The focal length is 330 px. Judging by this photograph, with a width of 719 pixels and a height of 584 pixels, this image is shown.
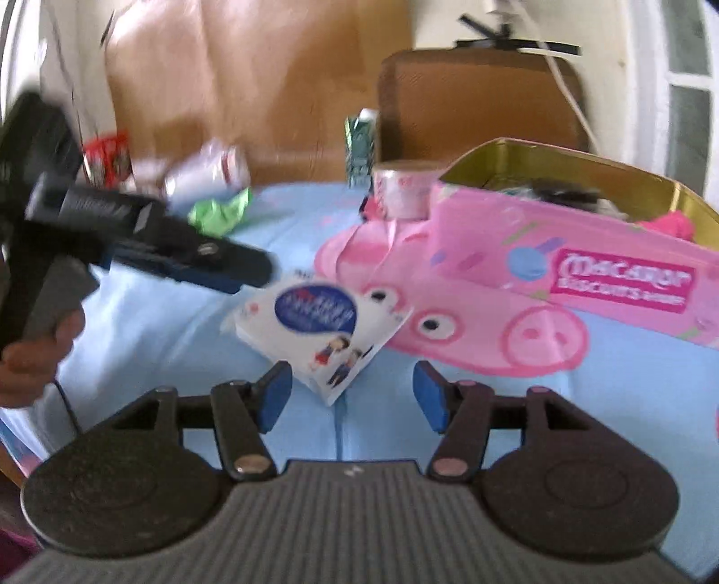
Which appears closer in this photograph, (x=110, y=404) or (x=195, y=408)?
(x=195, y=408)

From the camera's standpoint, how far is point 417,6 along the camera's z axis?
0.400m

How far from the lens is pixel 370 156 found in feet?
1.624

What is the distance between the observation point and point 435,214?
0.218 m

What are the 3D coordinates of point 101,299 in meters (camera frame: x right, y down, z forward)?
(-0.233, 0.012, 0.241)

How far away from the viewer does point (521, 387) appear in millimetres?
133

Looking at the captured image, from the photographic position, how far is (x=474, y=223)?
0.205 m

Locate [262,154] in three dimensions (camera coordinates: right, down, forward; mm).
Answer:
(-180, -255, 593)

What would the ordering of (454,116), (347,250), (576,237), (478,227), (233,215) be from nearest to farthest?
(576,237)
(478,227)
(347,250)
(233,215)
(454,116)

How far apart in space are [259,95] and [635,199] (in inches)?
25.91

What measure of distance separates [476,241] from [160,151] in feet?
2.392

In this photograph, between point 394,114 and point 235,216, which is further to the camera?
point 394,114

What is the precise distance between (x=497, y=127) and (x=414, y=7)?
9.91 inches

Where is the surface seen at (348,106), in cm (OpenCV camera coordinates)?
(-1.2, -31.2, 51.9)

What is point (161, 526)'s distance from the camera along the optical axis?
3.6 centimetres

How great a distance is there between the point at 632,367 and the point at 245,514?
0.619 ft

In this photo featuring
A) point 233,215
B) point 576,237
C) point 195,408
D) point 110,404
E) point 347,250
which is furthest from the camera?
point 233,215

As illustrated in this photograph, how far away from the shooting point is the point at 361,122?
0.472 m

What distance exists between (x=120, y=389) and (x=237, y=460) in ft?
0.504

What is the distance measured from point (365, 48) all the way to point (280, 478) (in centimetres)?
58.7

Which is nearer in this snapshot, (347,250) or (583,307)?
(583,307)

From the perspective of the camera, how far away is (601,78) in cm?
38.6

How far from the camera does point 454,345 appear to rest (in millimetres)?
168
